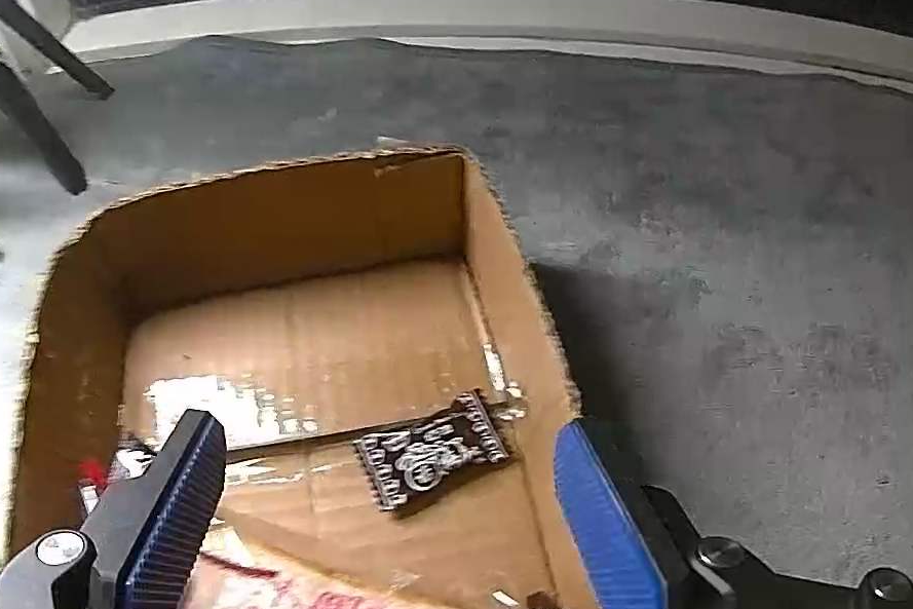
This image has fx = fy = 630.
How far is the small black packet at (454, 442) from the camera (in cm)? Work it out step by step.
Physical size: about 5.2 cm
Edge pixels: (368, 477), (502, 424)
Size in the image = sqrt((502 - 368)^2 + (477 - 424)^2) = 144 px
Depth = focal length * physical size / size in the image = 630 * 5.2 / 144 = 22.8 cm
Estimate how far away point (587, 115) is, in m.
0.335
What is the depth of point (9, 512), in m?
0.160
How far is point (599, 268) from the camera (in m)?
0.273
